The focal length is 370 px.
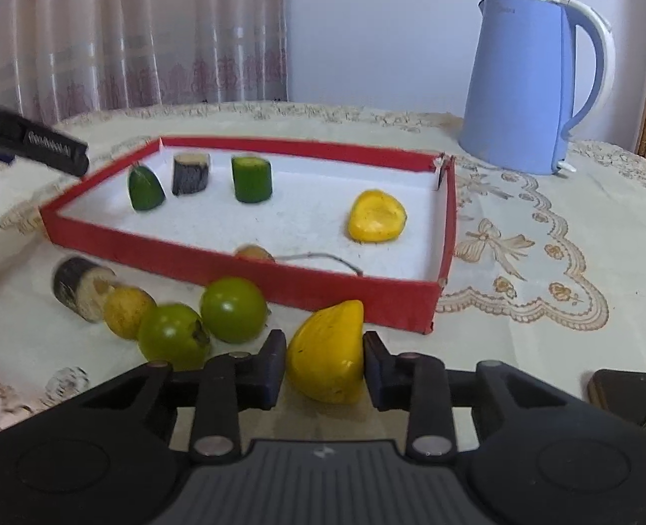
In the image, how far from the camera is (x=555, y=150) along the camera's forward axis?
38.7 centimetres

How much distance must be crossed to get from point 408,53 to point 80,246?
1.141m

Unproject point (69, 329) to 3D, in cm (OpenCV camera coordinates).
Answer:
(-15.5, 4.2, 18.7)

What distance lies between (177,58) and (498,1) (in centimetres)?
99.6

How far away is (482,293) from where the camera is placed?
8.72 inches

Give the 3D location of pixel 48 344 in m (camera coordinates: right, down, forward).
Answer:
(-0.164, 0.051, 0.175)

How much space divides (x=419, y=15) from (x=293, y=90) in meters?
0.586

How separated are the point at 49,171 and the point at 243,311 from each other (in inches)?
17.93

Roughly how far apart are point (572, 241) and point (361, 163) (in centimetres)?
21.0

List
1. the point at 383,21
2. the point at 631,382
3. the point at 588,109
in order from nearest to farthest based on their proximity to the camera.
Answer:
the point at 631,382
the point at 588,109
the point at 383,21

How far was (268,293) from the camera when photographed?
0.206 m

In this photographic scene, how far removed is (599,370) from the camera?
15.5 cm

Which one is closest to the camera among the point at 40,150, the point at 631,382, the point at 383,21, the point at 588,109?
the point at 631,382

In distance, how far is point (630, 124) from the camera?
680mm

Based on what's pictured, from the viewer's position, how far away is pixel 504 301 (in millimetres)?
214

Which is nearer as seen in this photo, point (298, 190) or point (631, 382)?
point (631, 382)

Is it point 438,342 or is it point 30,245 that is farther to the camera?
point 30,245

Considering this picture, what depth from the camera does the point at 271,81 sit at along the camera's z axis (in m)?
1.338

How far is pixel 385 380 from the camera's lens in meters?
0.097

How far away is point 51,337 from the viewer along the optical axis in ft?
0.592

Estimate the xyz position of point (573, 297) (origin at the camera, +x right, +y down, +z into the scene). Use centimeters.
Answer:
(17.3, 2.6, 21.5)

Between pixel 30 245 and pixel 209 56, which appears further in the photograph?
pixel 209 56

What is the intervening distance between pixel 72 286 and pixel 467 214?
0.304 m
